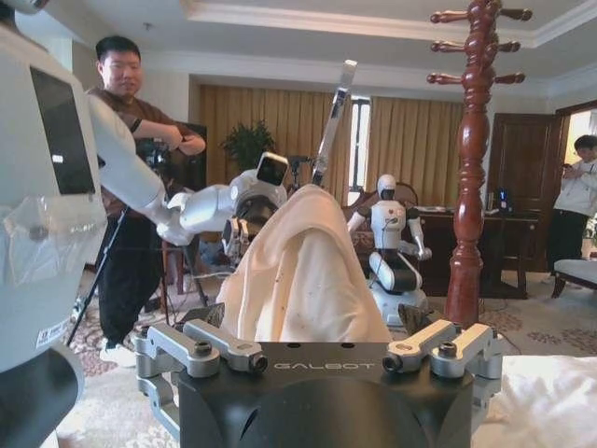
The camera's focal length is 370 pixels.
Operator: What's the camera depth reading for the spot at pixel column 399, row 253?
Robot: 3.08 m
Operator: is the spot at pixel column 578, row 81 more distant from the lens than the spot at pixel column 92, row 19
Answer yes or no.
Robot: yes
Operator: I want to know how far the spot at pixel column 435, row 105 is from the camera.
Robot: 5.29 m
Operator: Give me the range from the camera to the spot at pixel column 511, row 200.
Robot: 3.56 m
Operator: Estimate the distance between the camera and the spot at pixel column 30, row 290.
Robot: 0.40 m
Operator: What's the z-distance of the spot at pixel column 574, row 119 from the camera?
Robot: 4.51 m
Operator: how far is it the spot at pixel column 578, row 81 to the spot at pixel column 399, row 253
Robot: 3.42 m
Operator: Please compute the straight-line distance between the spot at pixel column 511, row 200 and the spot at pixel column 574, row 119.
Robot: 1.97 m
